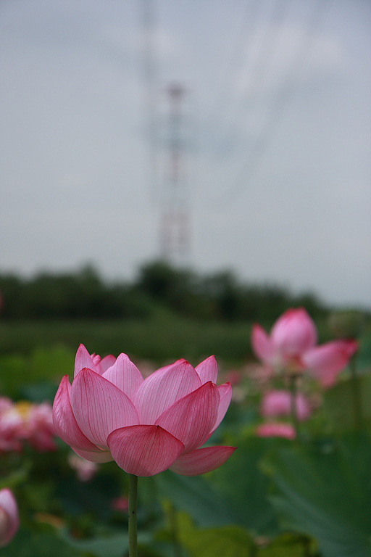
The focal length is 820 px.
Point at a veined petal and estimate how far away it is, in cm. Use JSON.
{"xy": [100, 407], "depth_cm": 84.1}
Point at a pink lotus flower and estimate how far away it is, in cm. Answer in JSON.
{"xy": [143, 415], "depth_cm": 86.4}
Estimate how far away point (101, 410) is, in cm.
84.2
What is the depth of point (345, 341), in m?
1.642
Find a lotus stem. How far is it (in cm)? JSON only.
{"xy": [356, 395], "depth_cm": 167.1}
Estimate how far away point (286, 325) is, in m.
1.598
